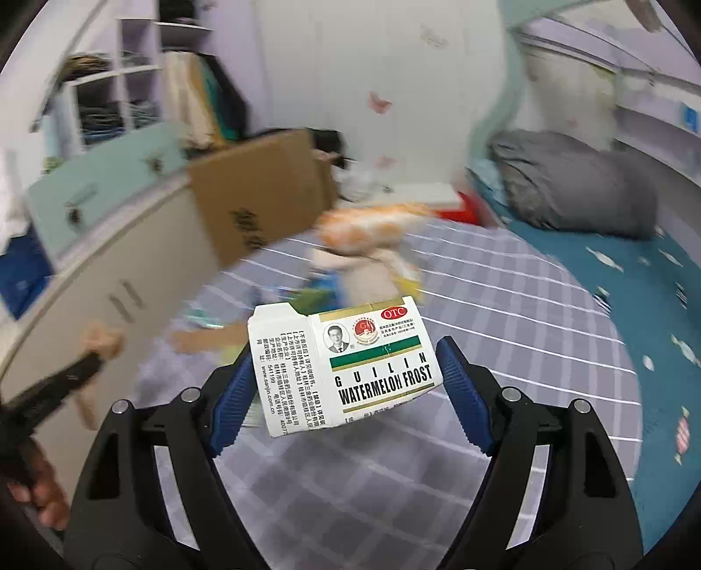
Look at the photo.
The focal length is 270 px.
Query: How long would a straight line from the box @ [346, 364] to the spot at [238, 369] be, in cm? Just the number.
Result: 4.1
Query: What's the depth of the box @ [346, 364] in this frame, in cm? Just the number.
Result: 9.9
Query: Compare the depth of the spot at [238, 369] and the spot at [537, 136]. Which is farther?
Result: spot at [537, 136]
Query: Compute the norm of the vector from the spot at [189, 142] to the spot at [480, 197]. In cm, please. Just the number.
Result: 144.8
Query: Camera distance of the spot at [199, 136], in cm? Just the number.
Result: 95.6
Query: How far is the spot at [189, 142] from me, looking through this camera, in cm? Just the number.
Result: 94.8
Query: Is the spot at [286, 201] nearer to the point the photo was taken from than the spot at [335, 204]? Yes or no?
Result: yes
